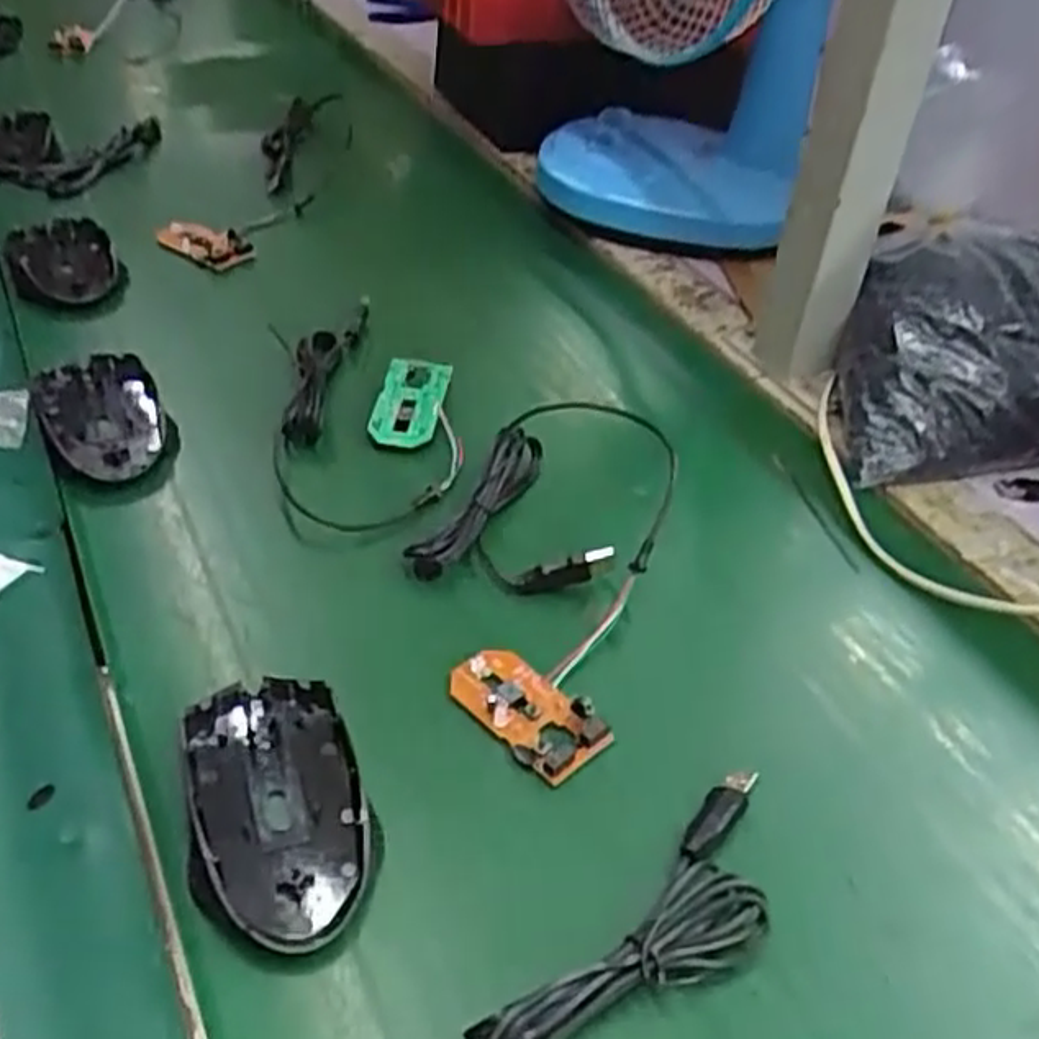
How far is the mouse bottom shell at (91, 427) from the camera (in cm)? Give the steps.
Endpoints: (38, 419), (166, 419)
True span ≈ 7.0 cm
Span in the image = 166 − 38 = 128 px
Focal length ≈ 1050 px
Distance from the camera = focal length × true span / span in the image = 1050 × 7.0 / 128 = 57.4 cm
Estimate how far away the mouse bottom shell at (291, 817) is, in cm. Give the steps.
Endpoints: (278, 677), (278, 955)
True span ≈ 10.2 cm
Span in the image = 955 − 677 = 278 px
Distance from the camera = focal length × true span / span in the image = 1050 × 10.2 / 278 = 38.5 cm
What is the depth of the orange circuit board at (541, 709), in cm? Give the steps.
Endpoints: (472, 655), (586, 764)
True span ≈ 6.5 cm
Span in the image = √((586 − 472)² + (764 − 655)²) = 158 px
Distance from the camera = focal length × true span / span in the image = 1050 × 6.5 / 158 = 43.2 cm
